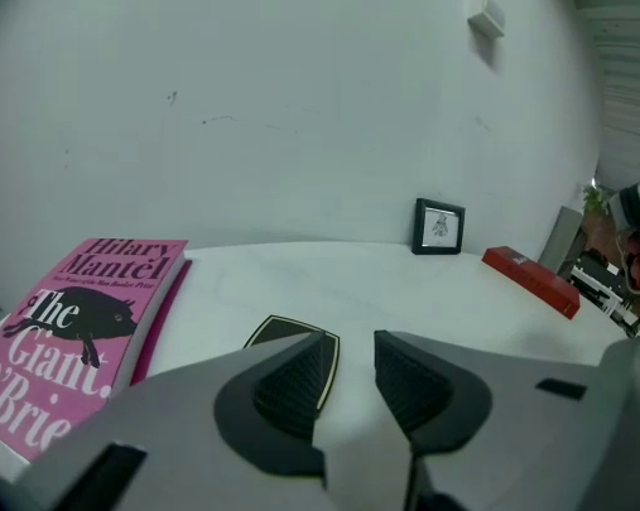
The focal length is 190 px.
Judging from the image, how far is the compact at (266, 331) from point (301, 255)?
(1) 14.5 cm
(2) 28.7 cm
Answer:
1
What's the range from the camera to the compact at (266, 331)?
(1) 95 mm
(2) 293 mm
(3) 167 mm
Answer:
3
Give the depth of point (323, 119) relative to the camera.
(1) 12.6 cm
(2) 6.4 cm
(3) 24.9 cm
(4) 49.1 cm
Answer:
3
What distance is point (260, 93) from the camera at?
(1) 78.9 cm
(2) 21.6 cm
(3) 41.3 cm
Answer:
2
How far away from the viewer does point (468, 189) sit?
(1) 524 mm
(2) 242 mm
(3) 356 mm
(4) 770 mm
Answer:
3
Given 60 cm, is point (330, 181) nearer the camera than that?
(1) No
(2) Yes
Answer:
2
